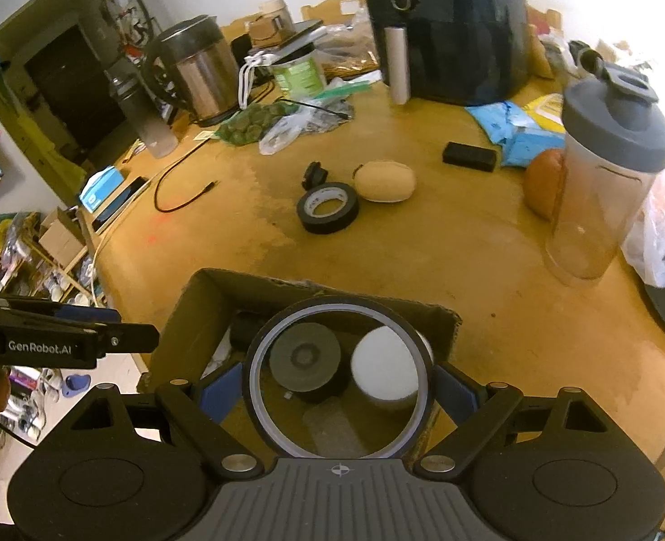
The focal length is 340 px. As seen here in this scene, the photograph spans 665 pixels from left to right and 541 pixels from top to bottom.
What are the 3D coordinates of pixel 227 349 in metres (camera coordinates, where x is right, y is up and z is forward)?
(-0.103, -0.076, 0.312)

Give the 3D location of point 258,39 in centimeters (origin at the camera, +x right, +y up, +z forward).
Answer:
(-13.4, 41.4, 49.2)

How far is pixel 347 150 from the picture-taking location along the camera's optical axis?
18.97 inches

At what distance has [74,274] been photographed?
1.48m

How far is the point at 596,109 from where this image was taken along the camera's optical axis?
0.475 feet

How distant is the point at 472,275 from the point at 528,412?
9.67 inches

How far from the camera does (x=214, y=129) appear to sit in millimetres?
694

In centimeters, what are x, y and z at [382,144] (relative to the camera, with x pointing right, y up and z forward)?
(7.2, 18.5, 46.8)

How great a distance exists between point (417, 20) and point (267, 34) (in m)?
0.26

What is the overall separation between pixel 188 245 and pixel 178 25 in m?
0.54

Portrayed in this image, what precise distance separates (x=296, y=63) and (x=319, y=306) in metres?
0.59

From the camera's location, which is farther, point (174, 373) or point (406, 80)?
point (406, 80)

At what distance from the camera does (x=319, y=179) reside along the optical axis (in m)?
0.42

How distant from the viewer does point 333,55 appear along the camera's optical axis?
2.218 feet

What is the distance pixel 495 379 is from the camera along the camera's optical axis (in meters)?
0.24

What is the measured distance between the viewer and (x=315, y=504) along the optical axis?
4.5 cm

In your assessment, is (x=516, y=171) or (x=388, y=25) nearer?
(x=516, y=171)

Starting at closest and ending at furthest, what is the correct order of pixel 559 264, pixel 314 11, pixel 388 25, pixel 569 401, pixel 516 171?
pixel 569 401
pixel 559 264
pixel 516 171
pixel 388 25
pixel 314 11

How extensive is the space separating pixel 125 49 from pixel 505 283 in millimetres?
2654

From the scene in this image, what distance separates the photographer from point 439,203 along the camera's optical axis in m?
0.37

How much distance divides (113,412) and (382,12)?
58.3 cm

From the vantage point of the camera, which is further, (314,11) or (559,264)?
(314,11)

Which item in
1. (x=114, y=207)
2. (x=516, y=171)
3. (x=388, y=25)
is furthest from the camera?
(x=114, y=207)
